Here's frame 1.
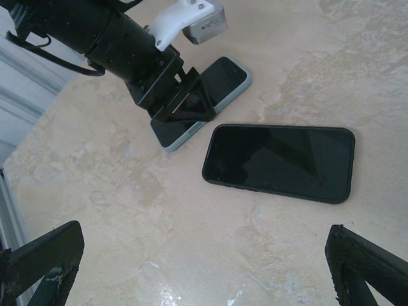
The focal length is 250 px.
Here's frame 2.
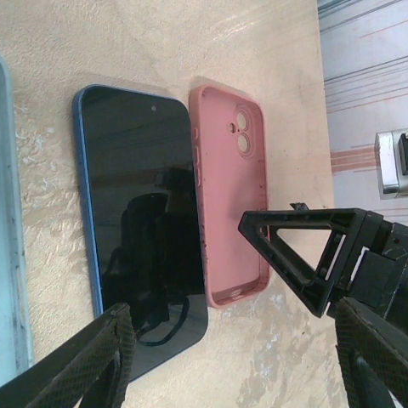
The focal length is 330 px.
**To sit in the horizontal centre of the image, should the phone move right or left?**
right

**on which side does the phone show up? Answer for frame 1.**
right

